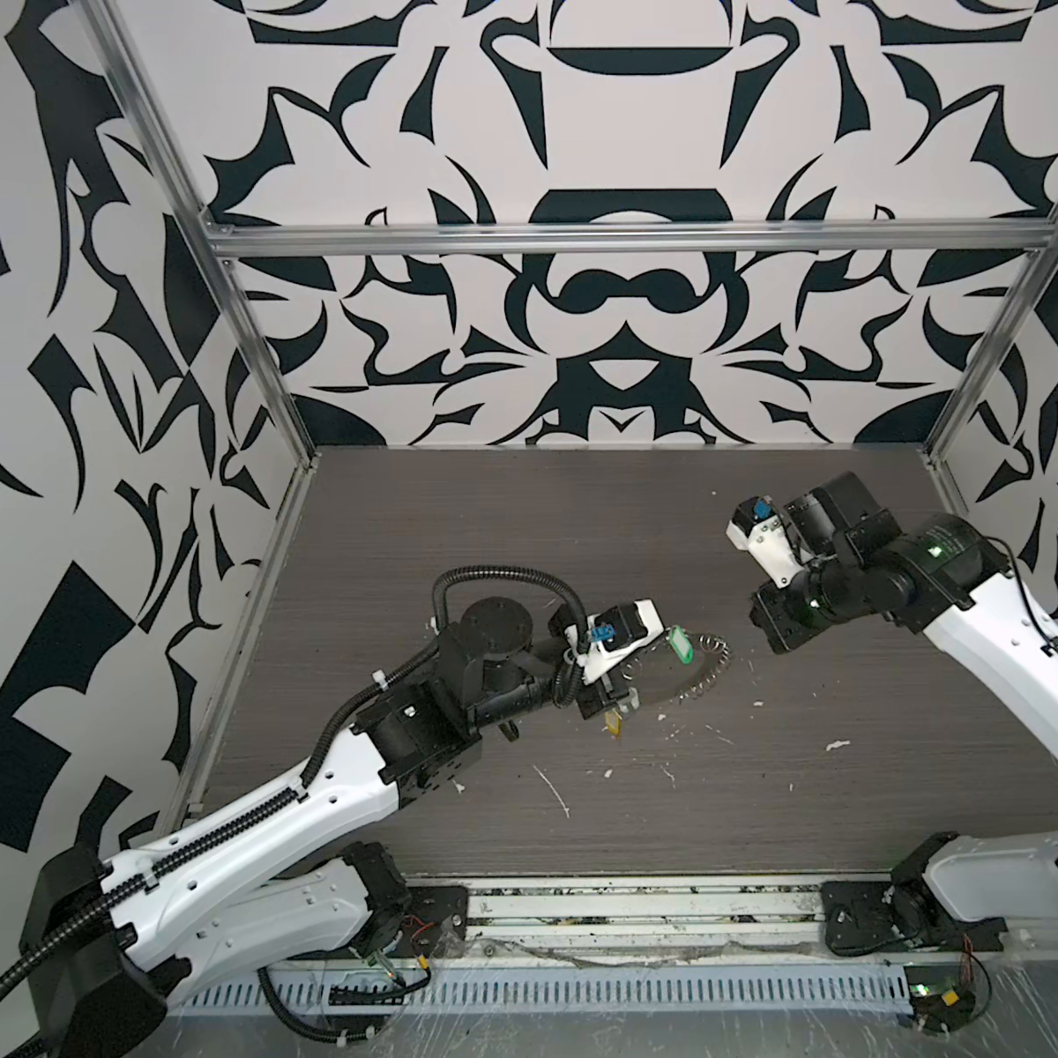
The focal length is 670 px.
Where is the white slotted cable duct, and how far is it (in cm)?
(832, 986), 71.8 cm
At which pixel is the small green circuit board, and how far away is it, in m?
(940, 993), 0.720 m
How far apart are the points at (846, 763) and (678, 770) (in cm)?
22.2
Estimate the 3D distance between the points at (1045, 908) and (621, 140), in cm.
91.8
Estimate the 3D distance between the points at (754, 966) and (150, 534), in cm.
88.8
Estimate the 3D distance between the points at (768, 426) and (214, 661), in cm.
100.2
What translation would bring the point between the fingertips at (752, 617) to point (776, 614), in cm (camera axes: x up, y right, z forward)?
1.9, -0.2, -10.3
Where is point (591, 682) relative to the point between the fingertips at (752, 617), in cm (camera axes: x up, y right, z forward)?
-3.5, -17.9, -15.2
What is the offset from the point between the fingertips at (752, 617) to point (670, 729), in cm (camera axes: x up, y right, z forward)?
-17.6, -7.3, 16.1
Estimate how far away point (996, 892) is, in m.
0.57
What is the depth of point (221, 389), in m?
1.02
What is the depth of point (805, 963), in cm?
73.0
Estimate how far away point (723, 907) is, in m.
0.77
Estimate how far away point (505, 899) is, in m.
0.78
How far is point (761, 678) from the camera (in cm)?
94.9
